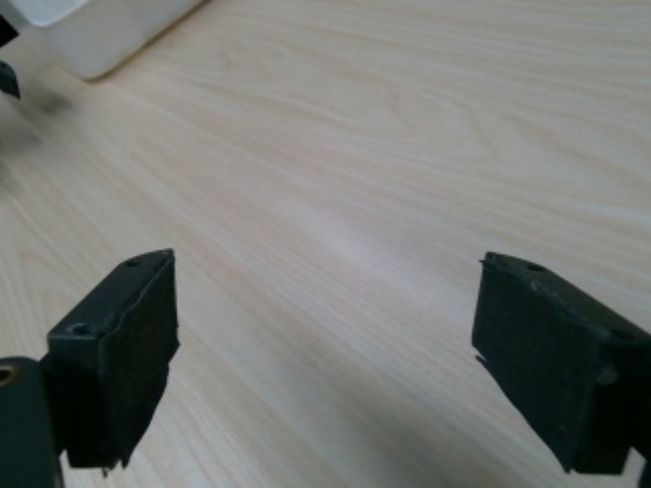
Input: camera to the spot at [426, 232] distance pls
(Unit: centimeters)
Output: 16.9
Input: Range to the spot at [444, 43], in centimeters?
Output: 23.5
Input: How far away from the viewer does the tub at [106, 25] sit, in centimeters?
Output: 30.3
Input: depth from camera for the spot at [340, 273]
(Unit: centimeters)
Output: 16.8
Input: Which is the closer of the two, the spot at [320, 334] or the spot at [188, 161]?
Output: spot at [320, 334]
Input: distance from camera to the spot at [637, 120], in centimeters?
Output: 17.5
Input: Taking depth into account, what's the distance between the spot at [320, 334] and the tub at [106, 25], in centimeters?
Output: 28.6
